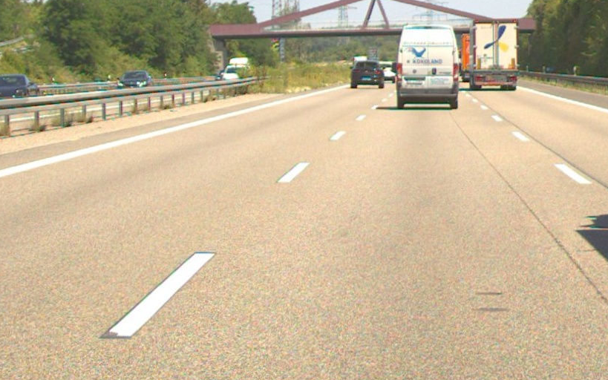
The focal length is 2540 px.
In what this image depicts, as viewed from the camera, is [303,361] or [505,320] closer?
[303,361]

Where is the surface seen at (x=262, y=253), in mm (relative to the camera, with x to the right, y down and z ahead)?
(-322, 496, 20047)

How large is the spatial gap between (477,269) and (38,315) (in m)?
4.51

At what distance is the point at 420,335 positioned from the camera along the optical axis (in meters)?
14.4

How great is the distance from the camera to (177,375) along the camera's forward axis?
1253cm

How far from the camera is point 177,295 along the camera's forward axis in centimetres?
1674

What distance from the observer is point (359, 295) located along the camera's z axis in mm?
16691

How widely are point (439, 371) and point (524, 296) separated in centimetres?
410

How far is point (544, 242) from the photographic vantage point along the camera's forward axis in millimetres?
21239

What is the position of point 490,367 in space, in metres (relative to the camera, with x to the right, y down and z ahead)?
(0.95, 0.89, 12.91)

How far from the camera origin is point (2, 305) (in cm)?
1585

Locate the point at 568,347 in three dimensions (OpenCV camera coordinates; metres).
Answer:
(1.44, 0.85, 13.82)

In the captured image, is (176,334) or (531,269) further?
(531,269)

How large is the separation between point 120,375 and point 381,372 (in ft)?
4.21

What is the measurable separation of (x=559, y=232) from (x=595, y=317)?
7632 mm

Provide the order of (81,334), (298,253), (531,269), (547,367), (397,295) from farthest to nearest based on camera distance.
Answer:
1. (298,253)
2. (531,269)
3. (397,295)
4. (81,334)
5. (547,367)

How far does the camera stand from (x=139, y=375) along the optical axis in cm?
1257

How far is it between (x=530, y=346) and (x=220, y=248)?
23.8ft

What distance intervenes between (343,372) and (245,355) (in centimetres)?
86

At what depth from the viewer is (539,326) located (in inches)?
585

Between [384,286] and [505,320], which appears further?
[384,286]

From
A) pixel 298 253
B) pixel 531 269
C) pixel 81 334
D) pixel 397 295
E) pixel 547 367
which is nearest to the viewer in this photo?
pixel 547 367

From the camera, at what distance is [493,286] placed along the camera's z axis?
17.4 meters
